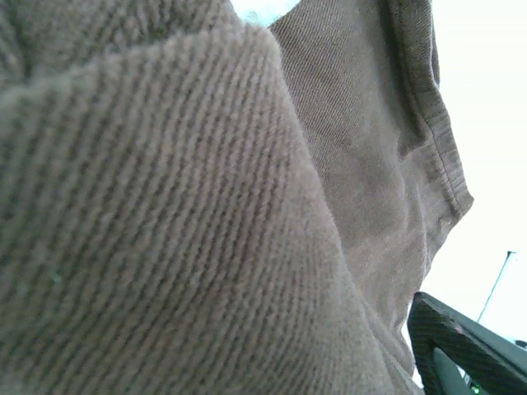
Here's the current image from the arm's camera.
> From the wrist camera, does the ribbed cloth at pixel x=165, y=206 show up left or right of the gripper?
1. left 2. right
1. left
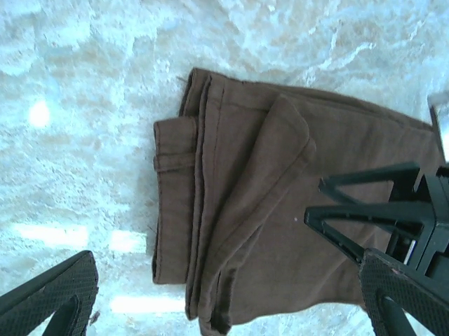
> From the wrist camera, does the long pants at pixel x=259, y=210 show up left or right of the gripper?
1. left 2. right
2. right
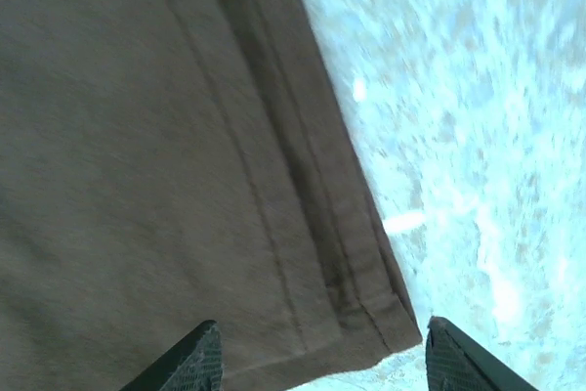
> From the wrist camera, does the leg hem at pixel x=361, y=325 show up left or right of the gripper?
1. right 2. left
1. right
